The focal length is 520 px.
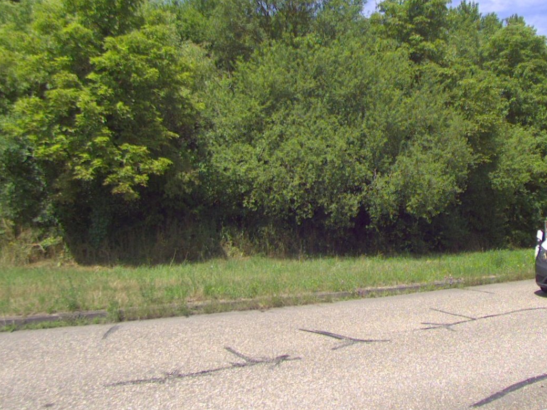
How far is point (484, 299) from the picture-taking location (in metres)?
8.69

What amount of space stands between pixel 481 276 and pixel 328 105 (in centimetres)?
672

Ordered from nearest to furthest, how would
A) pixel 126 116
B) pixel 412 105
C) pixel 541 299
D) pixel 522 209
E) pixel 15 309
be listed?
pixel 15 309
pixel 541 299
pixel 126 116
pixel 412 105
pixel 522 209

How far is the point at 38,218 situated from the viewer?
13237 mm

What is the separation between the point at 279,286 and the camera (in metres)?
8.30

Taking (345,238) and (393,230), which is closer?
(345,238)

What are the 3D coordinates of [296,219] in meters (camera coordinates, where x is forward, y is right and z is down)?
(16.73, 0.75, 0.46)

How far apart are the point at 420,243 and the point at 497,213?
15.6ft

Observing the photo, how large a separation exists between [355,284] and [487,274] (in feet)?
11.8

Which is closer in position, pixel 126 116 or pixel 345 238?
pixel 126 116

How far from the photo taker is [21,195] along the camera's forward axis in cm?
1324

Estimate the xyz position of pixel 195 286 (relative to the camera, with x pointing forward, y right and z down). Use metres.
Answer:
(8.11, -1.19, 1.21)

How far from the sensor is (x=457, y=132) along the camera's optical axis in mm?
15096

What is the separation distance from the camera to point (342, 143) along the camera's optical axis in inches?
530

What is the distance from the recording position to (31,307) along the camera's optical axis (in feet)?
23.0

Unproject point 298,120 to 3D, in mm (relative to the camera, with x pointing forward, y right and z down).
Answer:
(14395, 707, -2243)

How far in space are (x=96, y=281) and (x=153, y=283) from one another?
3.12 ft

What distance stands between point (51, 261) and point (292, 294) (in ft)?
23.8

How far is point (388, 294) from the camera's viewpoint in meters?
9.15

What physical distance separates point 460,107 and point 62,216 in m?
11.8

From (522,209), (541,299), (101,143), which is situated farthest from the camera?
(522,209)

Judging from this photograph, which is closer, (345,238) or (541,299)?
(541,299)

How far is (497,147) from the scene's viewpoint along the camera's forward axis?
58.6ft
